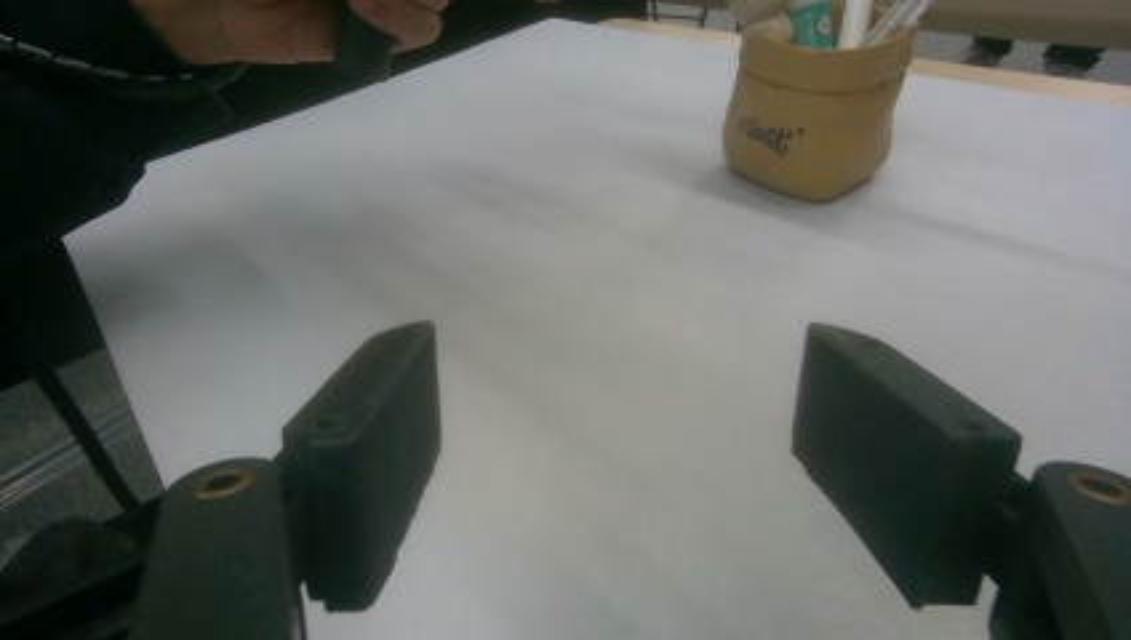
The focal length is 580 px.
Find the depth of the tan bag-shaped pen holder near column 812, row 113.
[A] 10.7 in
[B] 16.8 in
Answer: A
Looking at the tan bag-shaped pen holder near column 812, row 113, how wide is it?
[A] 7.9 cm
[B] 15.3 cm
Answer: A
